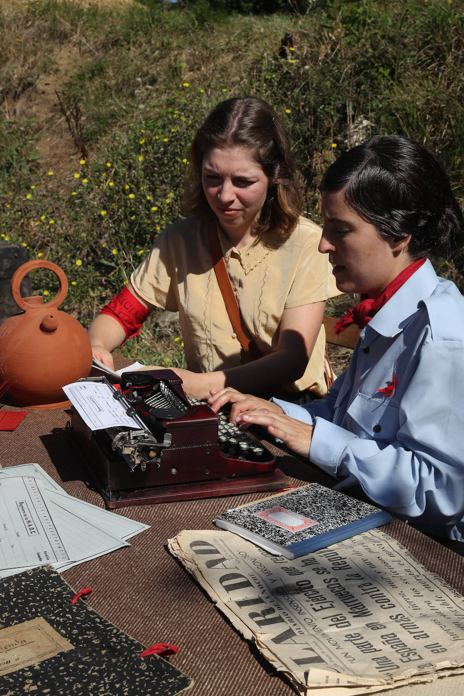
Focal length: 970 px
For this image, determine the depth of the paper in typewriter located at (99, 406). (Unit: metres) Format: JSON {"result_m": 1.29}
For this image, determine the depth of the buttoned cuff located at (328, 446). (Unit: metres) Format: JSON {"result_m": 1.30}
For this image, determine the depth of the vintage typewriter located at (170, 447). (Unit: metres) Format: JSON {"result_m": 1.23}
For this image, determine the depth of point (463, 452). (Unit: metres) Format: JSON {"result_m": 1.22}
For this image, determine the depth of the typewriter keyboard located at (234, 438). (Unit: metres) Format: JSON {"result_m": 1.31}
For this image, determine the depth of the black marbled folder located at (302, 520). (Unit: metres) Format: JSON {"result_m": 1.16}
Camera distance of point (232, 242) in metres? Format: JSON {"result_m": 1.85}
